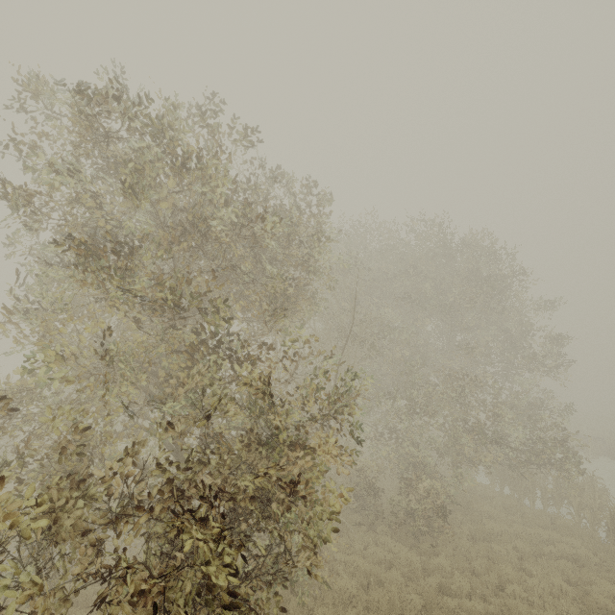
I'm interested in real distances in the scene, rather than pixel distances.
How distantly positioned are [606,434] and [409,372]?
1324 inches

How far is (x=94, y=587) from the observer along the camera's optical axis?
905 centimetres

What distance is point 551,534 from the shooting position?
12602 mm

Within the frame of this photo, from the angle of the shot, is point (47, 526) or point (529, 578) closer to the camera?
point (47, 526)

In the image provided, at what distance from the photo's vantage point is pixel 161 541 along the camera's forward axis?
4.05 m

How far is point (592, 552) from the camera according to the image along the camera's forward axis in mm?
11703

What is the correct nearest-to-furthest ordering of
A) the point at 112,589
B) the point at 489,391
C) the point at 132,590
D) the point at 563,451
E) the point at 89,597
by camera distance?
the point at 132,590
the point at 112,589
the point at 89,597
the point at 563,451
the point at 489,391

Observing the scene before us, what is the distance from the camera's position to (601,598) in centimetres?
890

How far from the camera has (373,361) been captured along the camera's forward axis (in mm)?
15992

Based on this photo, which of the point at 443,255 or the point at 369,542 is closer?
the point at 369,542

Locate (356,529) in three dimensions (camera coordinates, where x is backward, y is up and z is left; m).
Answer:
(-12.62, -9.13, -2.03)

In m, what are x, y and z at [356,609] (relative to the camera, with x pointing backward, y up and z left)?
(-8.61, -8.46, -1.39)

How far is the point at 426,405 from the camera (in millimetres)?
14117

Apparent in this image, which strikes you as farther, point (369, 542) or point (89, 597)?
point (369, 542)

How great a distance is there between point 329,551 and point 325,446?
8675 millimetres

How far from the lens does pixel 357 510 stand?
43.5ft

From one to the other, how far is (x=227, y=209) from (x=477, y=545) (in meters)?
14.9

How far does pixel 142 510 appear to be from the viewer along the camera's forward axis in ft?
10.7

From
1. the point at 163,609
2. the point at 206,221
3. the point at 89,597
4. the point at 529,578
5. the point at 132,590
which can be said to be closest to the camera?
the point at 132,590

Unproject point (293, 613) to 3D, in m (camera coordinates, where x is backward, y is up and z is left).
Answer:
(-8.26, -8.22, 0.37)

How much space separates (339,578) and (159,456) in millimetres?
8952

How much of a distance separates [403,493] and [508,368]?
10.6 metres

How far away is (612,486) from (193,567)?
29.0 m
